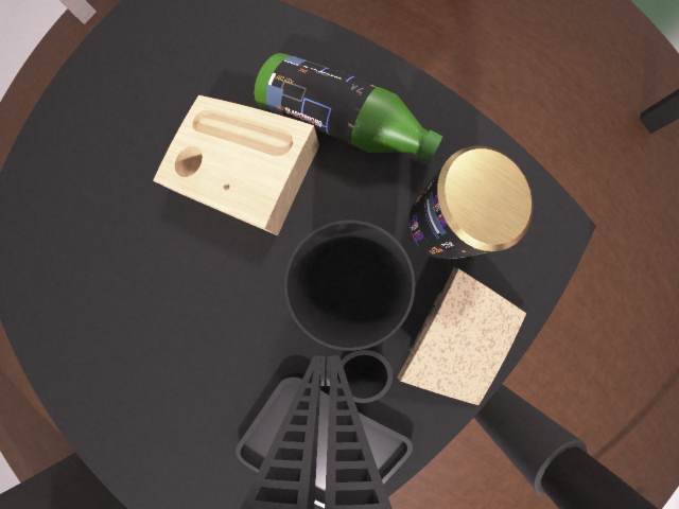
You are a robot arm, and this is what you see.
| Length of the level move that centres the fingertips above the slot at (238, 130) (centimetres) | 20.6 |
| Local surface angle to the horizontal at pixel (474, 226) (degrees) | 0 |
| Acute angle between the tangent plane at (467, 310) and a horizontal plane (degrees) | 17 |
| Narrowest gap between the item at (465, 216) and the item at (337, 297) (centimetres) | 3.2 |
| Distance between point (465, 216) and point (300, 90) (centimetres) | 18.2 |
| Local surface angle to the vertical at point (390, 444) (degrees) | 90 |
